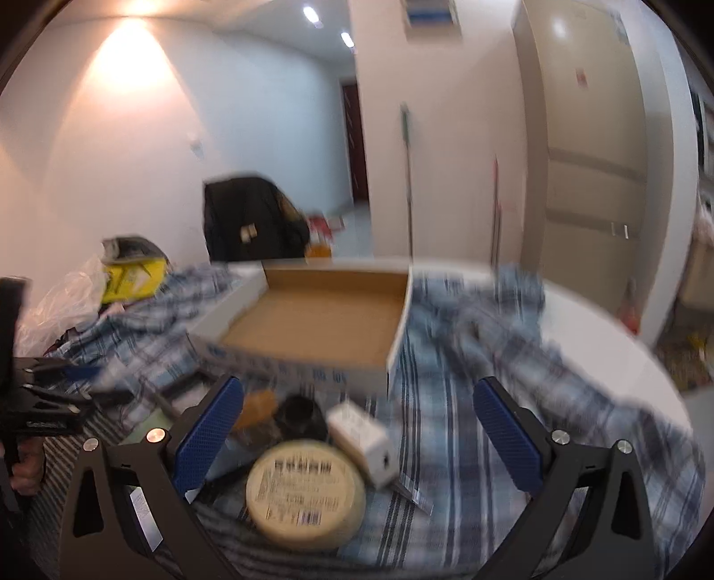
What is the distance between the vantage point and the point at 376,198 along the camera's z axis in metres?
1.609

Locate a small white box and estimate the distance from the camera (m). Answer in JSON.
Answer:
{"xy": [364, 435], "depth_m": 0.154}

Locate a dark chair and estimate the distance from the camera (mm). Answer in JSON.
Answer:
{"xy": [250, 219], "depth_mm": 1426}

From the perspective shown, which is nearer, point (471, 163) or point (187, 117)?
point (471, 163)

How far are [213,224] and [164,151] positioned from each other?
0.799 meters

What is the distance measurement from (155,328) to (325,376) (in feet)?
1.070

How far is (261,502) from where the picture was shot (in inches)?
4.64

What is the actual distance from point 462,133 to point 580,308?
131.4 centimetres

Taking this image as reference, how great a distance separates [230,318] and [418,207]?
141.4 cm

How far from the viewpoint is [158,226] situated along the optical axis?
149.0 cm

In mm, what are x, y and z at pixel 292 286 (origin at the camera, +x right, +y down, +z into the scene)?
(-100, -18, 428)

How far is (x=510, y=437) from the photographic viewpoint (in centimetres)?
7.2

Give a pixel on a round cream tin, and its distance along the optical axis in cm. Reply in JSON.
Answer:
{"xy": [306, 495], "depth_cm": 12.4}

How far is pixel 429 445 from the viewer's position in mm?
187

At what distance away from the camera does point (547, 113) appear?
66.5 cm

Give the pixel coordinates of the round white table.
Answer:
[594, 326]

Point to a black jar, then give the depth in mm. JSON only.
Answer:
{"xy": [299, 417], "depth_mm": 194}

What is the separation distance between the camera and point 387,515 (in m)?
0.144

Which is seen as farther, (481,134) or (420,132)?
(420,132)

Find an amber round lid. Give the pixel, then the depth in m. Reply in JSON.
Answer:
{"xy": [257, 408], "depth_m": 0.201}

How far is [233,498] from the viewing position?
0.155 meters

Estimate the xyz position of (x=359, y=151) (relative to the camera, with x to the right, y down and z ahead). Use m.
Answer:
(0.052, -2.375, 4.001)

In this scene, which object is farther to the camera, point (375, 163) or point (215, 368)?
point (375, 163)
